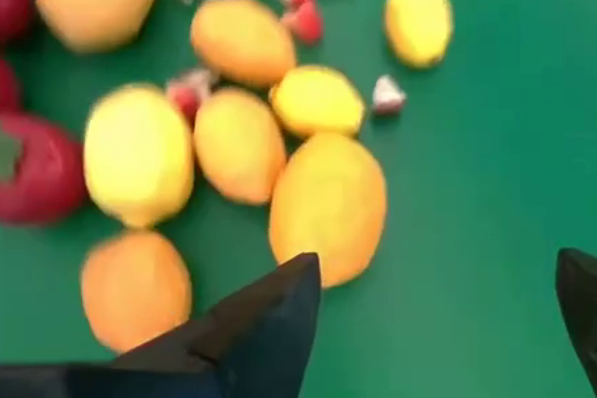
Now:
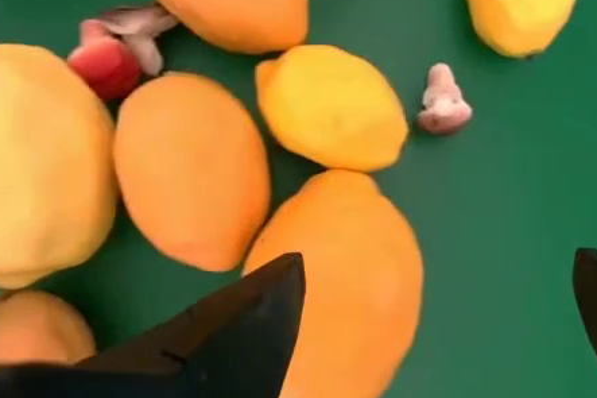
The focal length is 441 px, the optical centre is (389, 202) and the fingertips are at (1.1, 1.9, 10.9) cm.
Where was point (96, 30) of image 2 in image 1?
[177, 81]
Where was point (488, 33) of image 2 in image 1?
[404, 56]
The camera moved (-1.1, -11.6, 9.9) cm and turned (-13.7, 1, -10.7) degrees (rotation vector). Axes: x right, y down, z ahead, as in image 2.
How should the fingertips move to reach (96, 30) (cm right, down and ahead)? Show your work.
Match in image 1: (177, 81)
Lens distortion: small
Without the rotation = (177, 81) rotated by (13.7, -1, 10.7) degrees = (182, -89)
Parallax in y = -89 - 30 = -119 px
Pixels from centre = -89 - 202 = -291 px
Depth = (focal length × move down - pixels from centre × move ahead) / parallax = (441 × (-11.6) - (-291) × 9.9) / (-119) = (-5115.6 - (-2880.9)) / (-119) = -2234.7 / (-119) = 18.8 cm
Right of the camera ≈ -12.7 cm
Down from the camera ≈ -7.4 cm
From the fingertips = (right, down, depth) - fingertips = (-12.7, -7.4, 18.8) - (1.1, 1.9, 10.9) = (-13.8, -9.3, 7.9) cm
Is that point where the fingertips would close? no
